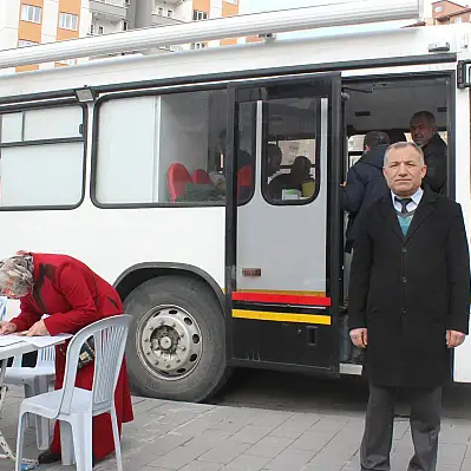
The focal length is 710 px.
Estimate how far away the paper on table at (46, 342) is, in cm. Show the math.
Edge pixels: (23, 340), (70, 337)
True size ≈ 27.1 cm
Apparent size = sqrt((70 - 23)^2 + (340 - 337)^2) = 47 px
Distance from the camera = focal length * true size / apparent size = 710 * 27.1 / 47 = 409.4 cm
